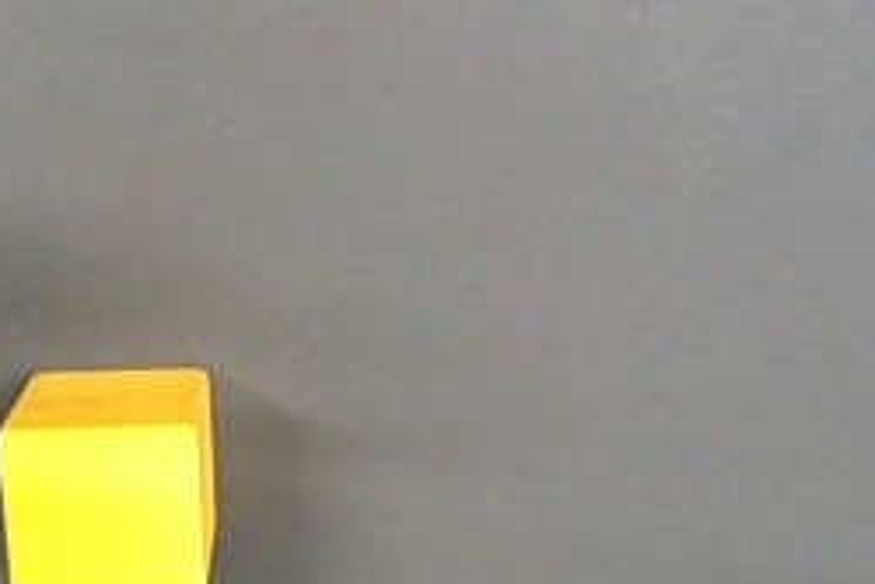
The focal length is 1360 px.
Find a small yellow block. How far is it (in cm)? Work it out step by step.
Position in the image: (103, 452)
Endpoints: (2, 493), (212, 487)
Size in pixels = √((212 - 2)² + (493 - 487)²) = 210 px
True size ≈ 5.2 cm
Depth = focal length × true size / size in pixels = 1360 × 5.2 / 210 = 33.7 cm
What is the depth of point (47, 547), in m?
0.341
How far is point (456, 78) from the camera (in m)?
0.365
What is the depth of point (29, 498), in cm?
33.7
